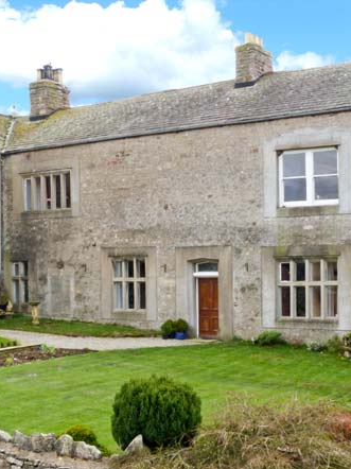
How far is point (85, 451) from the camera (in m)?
8.20
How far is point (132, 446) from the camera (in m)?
7.82
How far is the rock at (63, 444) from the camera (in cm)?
830.5
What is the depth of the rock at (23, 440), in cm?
851.6
